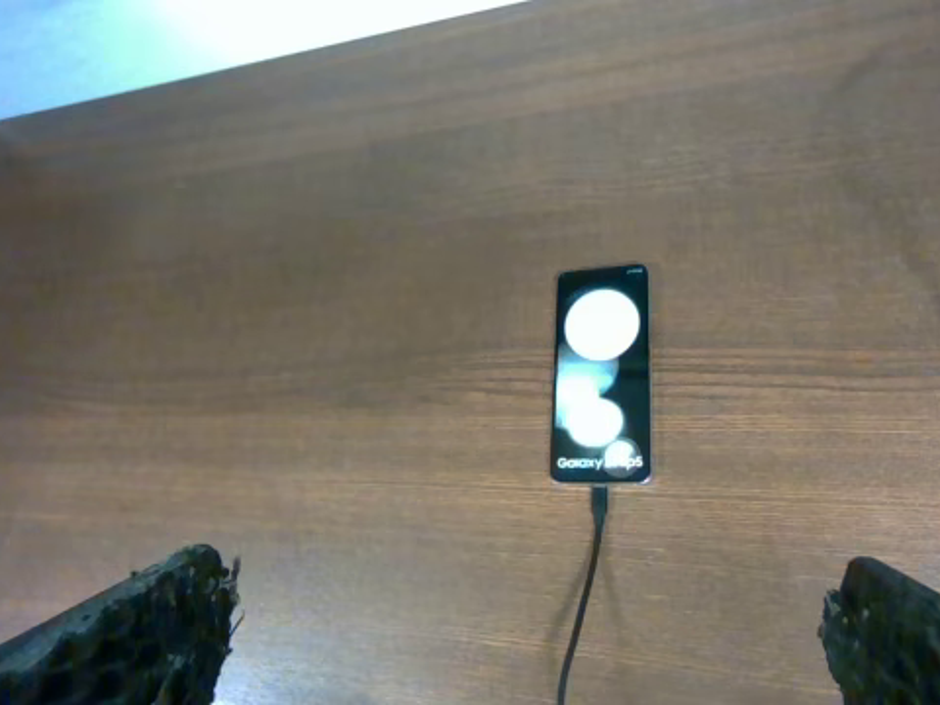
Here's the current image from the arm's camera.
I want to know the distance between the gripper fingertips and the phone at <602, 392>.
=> 14.5 inches
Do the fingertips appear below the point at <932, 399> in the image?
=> yes
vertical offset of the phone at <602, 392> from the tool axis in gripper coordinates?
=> down: 5.8 inches
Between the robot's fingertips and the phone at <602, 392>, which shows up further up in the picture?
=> the phone at <602, 392>
